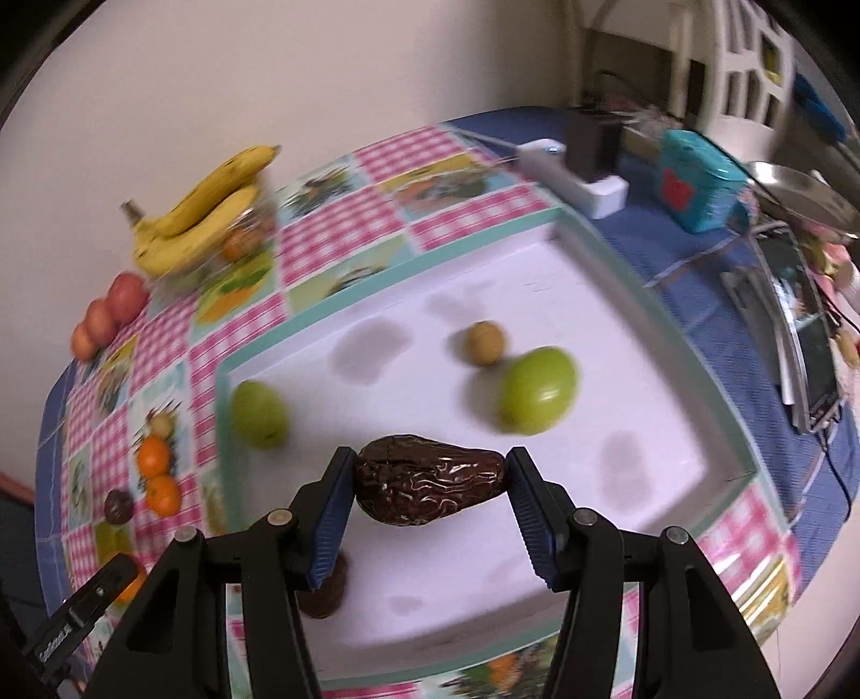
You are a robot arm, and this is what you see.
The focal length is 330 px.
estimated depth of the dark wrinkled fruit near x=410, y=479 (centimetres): 10
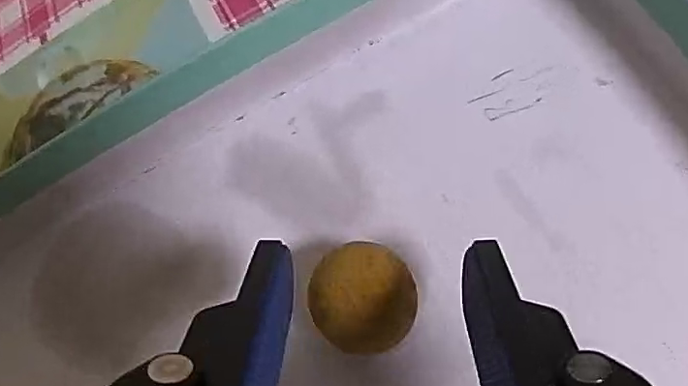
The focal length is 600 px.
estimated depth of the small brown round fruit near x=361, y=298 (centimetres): 13
